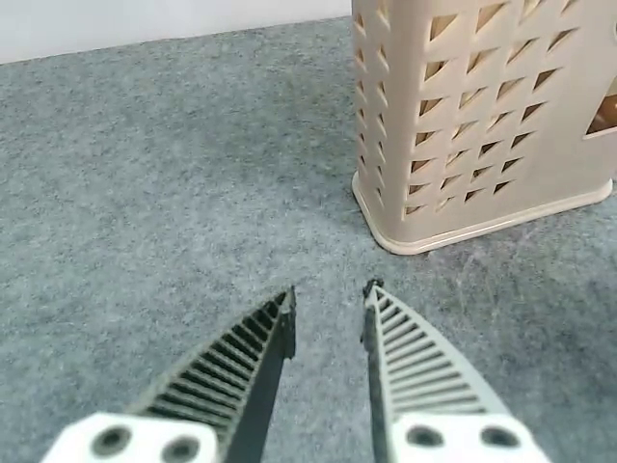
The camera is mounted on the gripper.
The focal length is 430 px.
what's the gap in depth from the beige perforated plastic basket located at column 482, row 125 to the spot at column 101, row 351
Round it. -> That's about 4 centimeters.
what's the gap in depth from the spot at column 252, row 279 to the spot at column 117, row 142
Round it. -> That's about 9 centimeters.
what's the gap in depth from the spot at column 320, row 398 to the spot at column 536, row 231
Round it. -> That's about 4 centimeters.
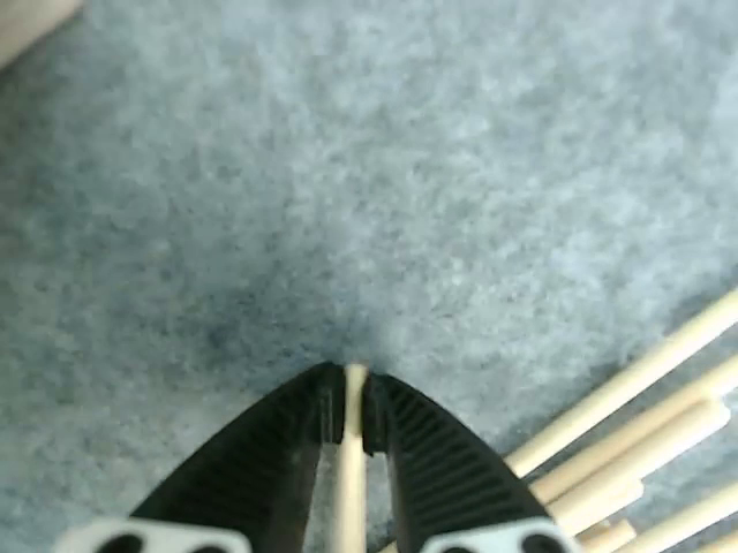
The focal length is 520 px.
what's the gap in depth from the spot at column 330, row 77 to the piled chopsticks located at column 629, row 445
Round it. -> That's about 3 centimeters.
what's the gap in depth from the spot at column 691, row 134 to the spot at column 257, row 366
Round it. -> That's about 2 centimeters.
